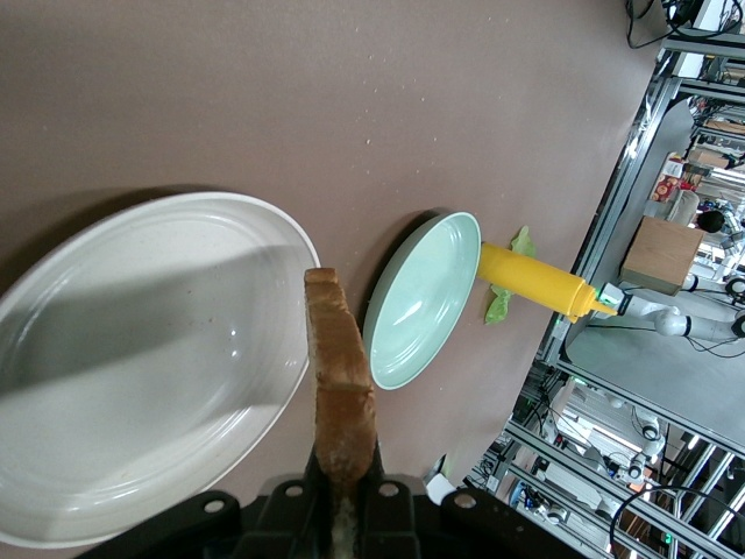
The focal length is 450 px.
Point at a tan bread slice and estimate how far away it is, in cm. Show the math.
Pixel: (345, 396)
Edge pixels: (317, 387), (371, 383)
Span in the image = √((371 - 317)² + (387 - 383)²) = 54 px
Real span ≈ 1.6 cm
Distance from the camera = focal length × real span / span in the image = 450 × 1.6 / 54 = 13.3 cm
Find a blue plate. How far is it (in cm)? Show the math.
Pixel: (420, 296)
Edge pixels: (377, 382), (462, 212)
Span in the image = √((462 - 377)² + (382 - 212)²) = 190 px
Real span ≈ 19.5 cm
Distance from the camera = focal length × real span / span in the image = 450 × 19.5 / 190 = 46.2 cm
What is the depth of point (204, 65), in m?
0.210
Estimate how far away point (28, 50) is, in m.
0.159
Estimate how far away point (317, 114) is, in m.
0.280
